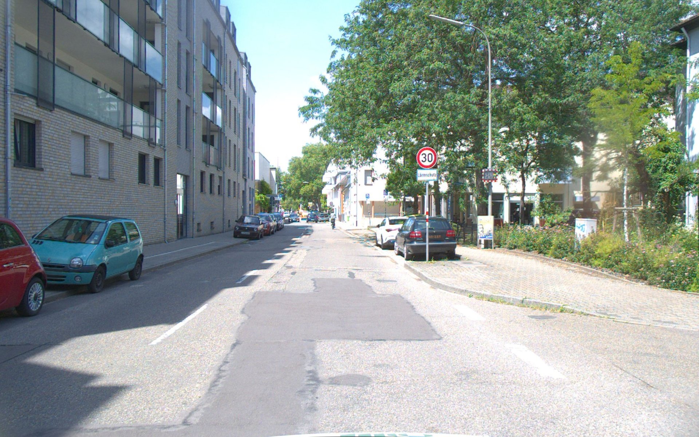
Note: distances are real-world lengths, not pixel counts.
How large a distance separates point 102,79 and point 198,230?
11.4 metres

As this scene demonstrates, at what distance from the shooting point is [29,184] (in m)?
15.2

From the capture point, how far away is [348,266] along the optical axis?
682 inches

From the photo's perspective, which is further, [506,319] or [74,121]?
[74,121]

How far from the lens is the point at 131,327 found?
812 centimetres

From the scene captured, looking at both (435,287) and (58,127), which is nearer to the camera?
(435,287)

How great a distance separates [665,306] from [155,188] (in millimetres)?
21475

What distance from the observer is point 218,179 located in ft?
131

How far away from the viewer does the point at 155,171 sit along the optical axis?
2609cm

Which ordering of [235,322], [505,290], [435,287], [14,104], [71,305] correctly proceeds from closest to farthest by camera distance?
1. [235,322]
2. [71,305]
3. [505,290]
4. [435,287]
5. [14,104]

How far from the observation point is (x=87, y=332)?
792 centimetres

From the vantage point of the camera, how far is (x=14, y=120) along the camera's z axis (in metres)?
14.5

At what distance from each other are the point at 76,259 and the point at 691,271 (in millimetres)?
12056

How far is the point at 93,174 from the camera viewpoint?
19307 mm

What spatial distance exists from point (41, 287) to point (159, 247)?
630 inches

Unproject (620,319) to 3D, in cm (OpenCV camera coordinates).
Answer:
(399, 150, 885)

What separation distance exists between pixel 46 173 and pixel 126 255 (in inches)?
198

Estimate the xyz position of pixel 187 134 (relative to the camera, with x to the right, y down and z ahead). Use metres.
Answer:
(-9.27, -4.21, 32.47)

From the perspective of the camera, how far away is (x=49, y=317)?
931 cm

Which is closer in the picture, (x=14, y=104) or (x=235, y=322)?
(x=235, y=322)

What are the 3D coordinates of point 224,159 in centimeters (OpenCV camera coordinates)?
(-933, -376, 4192)

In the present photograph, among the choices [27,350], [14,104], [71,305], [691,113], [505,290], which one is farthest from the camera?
[691,113]

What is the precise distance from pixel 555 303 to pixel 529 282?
2.91 m
